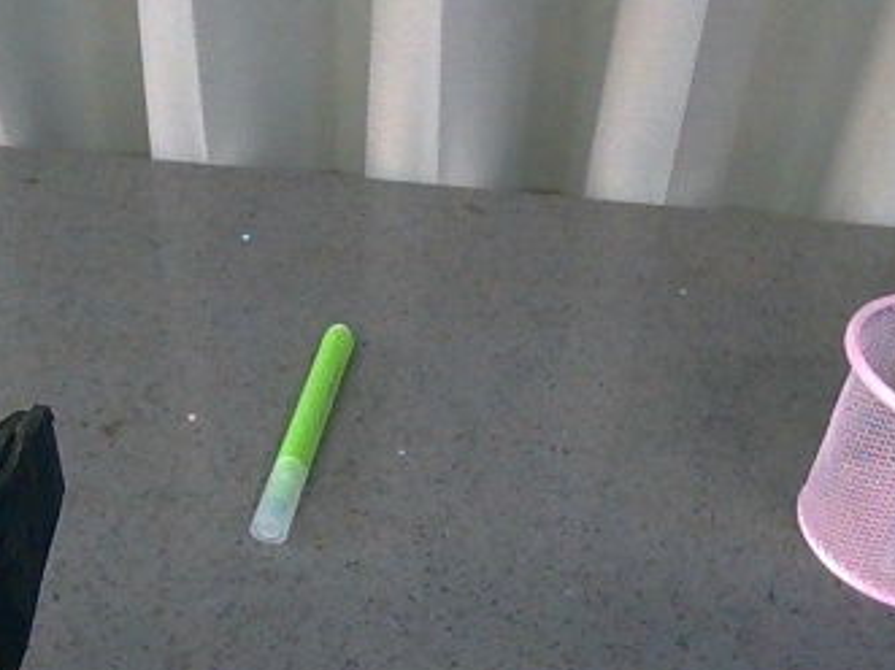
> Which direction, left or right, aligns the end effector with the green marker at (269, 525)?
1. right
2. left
2. left
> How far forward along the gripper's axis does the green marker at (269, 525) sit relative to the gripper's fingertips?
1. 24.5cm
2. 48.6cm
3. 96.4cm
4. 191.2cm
1. 24.5cm
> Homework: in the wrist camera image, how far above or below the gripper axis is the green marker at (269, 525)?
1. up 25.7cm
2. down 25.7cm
2. down 25.7cm
